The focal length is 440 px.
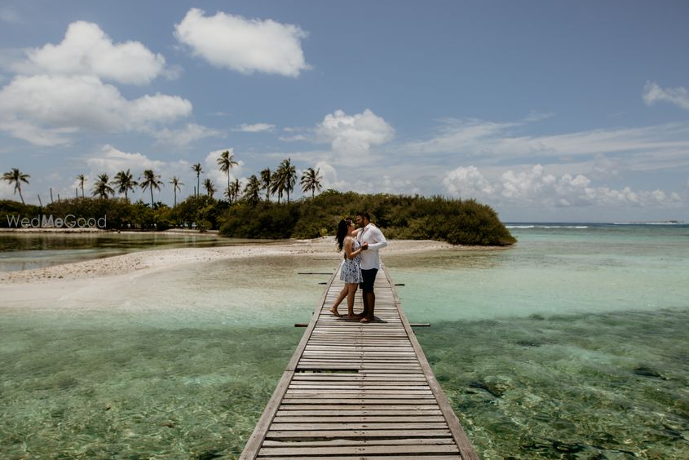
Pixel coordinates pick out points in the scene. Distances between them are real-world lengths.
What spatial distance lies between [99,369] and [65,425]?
2.13 metres

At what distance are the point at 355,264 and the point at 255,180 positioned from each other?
239ft

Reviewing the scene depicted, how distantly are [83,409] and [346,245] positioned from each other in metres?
4.82

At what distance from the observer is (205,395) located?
6.61m

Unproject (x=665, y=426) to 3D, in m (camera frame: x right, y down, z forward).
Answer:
(4.13, 2.53, 5.52)

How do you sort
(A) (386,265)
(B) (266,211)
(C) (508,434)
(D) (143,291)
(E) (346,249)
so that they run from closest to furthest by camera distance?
(C) (508,434) → (E) (346,249) → (D) (143,291) → (A) (386,265) → (B) (266,211)

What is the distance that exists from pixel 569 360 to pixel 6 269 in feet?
81.2

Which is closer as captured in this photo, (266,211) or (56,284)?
(56,284)

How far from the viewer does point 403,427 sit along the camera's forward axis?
428 cm

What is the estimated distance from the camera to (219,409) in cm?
613

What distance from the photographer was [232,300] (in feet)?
44.3

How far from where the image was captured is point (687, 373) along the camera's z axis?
7347 mm

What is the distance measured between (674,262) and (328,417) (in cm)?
2929

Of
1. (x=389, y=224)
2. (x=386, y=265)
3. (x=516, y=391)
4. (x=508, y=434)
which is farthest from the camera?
(x=389, y=224)

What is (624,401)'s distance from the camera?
627cm

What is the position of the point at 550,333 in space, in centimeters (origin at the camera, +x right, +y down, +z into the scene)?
(485, 245, 1017)

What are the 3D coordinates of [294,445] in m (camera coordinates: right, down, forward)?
(-0.45, 1.96, 3.93)

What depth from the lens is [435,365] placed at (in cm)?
787

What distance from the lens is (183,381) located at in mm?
7157

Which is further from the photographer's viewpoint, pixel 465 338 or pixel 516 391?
pixel 465 338

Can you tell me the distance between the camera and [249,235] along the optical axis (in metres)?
56.9

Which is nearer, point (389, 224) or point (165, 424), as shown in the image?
point (165, 424)

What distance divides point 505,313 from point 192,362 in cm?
843
